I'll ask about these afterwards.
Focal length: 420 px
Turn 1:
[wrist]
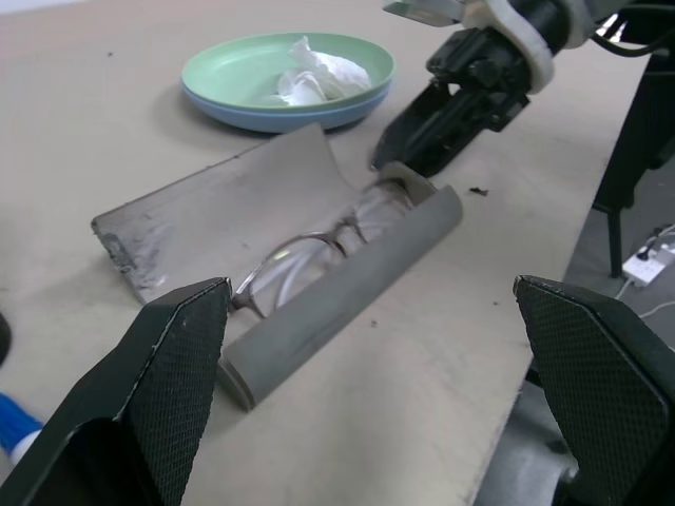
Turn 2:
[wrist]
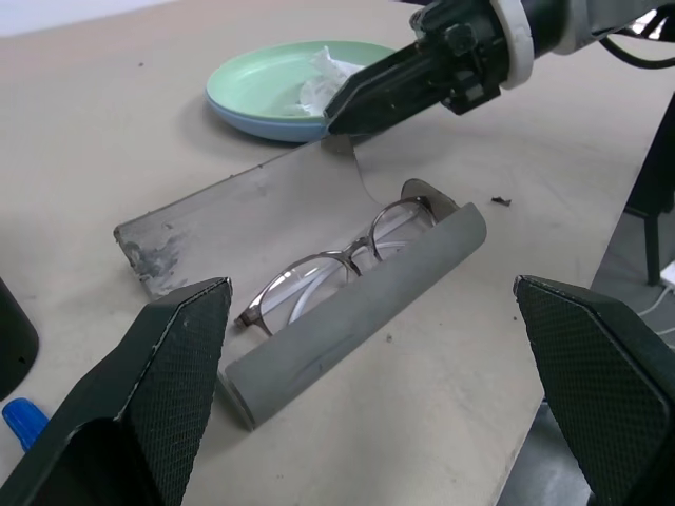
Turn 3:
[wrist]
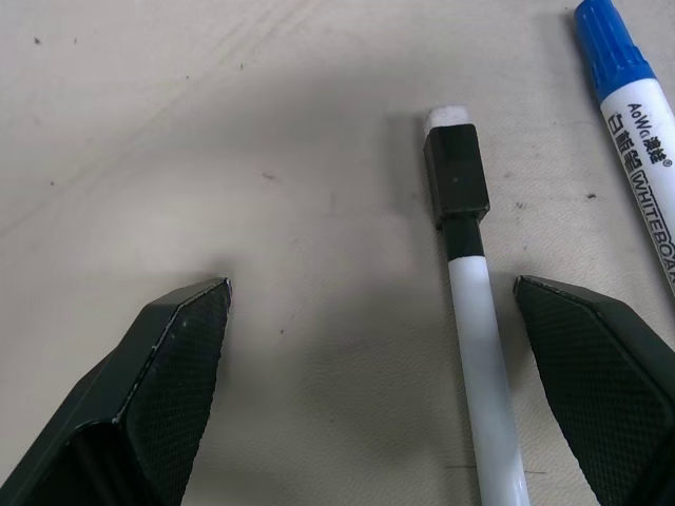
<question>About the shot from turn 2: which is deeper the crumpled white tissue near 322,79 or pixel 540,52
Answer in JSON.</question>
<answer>{"estimate": "crumpled white tissue near 322,79"}</answer>
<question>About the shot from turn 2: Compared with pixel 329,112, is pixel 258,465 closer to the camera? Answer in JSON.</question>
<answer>{"estimate": true}</answer>
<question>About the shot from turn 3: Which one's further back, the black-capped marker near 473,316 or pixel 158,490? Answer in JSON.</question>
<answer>{"estimate": "black-capped marker near 473,316"}</answer>
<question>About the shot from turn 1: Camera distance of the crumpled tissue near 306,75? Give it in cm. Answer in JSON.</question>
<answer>{"estimate_cm": 33.0}</answer>
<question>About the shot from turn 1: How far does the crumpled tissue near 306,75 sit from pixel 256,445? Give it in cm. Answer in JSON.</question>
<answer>{"estimate_cm": 27.8}</answer>
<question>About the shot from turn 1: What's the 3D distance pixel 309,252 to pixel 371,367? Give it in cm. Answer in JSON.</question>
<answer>{"estimate_cm": 7.0}</answer>
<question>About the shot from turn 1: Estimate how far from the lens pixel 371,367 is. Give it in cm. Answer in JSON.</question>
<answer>{"estimate_cm": 18.2}</answer>
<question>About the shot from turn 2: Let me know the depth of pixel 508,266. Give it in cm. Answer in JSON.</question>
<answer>{"estimate_cm": 22.0}</answer>
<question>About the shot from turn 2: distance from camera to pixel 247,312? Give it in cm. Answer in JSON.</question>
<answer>{"estimate_cm": 18.8}</answer>
